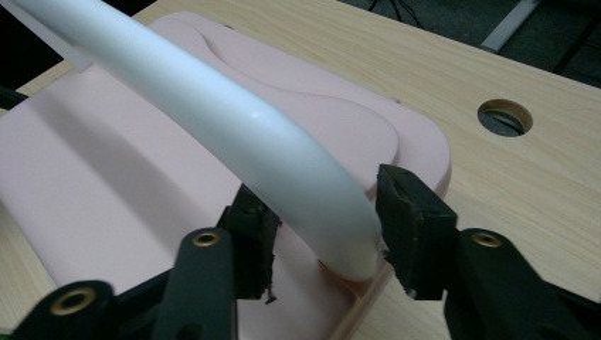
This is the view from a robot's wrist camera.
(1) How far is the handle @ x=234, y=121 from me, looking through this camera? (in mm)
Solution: 63 millimetres
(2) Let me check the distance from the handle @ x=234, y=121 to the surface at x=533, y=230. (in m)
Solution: 0.278 metres
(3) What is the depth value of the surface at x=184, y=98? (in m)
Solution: 0.066 metres
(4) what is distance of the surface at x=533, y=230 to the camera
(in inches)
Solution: 9.7 inches
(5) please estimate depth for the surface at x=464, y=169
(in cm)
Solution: 28.2 centimetres
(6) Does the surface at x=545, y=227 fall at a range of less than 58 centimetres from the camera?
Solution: Yes
